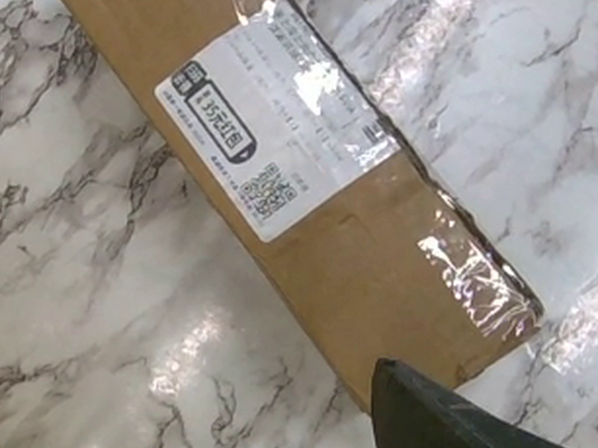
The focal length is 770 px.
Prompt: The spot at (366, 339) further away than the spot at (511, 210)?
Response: nope

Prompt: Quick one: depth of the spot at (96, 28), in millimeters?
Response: 305 millimeters

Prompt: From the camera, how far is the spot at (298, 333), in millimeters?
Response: 363 millimeters

